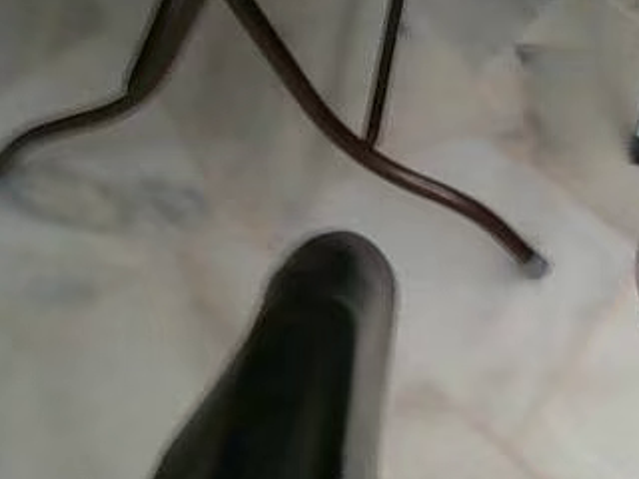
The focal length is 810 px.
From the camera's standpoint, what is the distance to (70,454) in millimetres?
789

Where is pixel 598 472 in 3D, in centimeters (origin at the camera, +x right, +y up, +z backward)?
(26.0, -21.7, -71.4)

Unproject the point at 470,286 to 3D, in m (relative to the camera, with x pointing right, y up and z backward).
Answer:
(0.159, -0.050, -0.828)

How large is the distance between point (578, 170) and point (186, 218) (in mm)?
445

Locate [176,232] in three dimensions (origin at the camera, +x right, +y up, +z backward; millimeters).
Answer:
(-153, 6, -892)

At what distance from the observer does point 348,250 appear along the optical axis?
0.324 feet

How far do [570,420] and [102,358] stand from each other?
47.1cm

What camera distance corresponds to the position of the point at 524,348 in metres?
0.788

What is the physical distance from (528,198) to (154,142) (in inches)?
17.02

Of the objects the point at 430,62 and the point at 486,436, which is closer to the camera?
the point at 486,436

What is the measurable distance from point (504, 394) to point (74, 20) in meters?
0.707

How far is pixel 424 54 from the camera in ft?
3.313

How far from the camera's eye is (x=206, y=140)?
3.115 ft

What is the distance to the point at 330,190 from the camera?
90.3 centimetres

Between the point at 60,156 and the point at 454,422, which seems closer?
the point at 454,422

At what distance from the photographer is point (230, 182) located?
3.016 ft

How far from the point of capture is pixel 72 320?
854 millimetres

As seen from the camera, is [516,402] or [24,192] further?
[24,192]

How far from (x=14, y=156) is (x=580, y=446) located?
0.661 m

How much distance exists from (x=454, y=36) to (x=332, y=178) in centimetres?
27.3

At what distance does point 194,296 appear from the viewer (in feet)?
2.800
